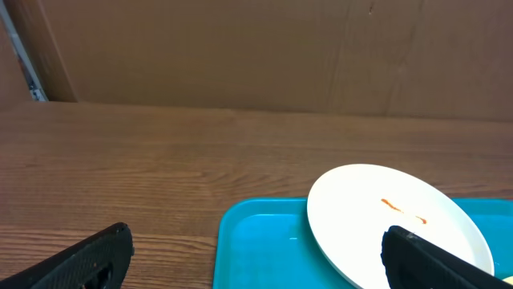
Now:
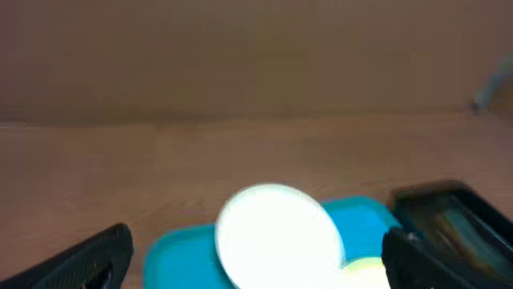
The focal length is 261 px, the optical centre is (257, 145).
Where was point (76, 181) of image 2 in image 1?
[161, 147]
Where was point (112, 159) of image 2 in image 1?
[196, 133]
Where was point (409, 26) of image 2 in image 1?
out of view
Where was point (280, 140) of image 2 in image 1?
[374, 131]
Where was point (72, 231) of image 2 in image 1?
[152, 186]
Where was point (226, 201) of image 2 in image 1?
[313, 180]
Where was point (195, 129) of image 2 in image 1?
[278, 116]
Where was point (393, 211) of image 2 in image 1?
out of view
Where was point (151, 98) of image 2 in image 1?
[237, 82]
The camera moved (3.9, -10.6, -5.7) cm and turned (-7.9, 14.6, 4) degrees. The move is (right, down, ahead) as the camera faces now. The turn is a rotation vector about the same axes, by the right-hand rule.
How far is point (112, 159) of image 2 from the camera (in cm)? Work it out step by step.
Match in image 1: (196, 133)
Lens distortion: small
Corrected for the turn = (196, 133) rotated by (7.9, -14.6, -4) degrees = (116, 101)
Parallax in y = 101 − 159 = -58 px
Pixels from centre = 101 − 145 = -44 px
Depth = (focal length × move down − pixels from centre × move ahead) / parallax = (261 × (-10.6) − (-44) × (-5.7)) / (-58) = (-2766.6 − 250.8) / (-58) = -3017.4 / (-58) = 52.0 cm
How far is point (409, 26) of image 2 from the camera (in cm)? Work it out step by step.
Match in image 1: out of view, so can't triangulate
Depth ≈ 63.5 cm
